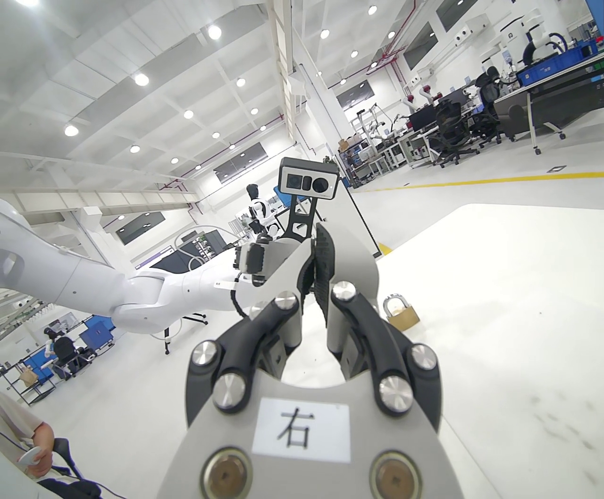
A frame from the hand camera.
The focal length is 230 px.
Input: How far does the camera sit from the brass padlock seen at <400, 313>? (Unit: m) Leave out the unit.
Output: 0.35
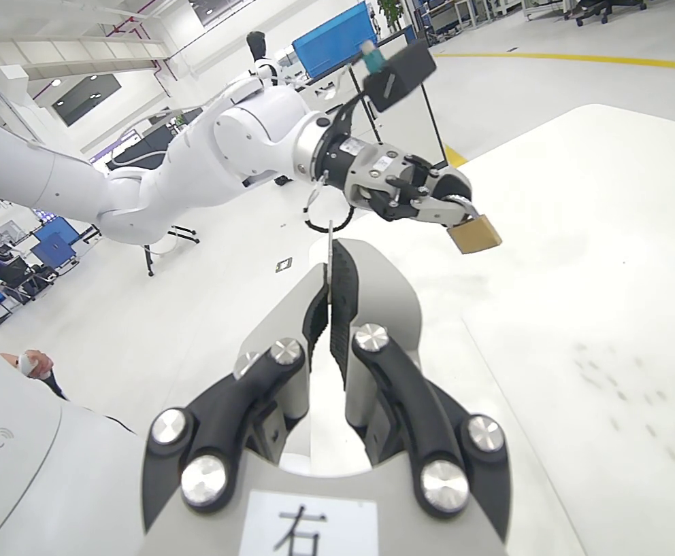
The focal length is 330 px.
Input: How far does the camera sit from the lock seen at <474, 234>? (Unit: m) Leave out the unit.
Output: 0.33
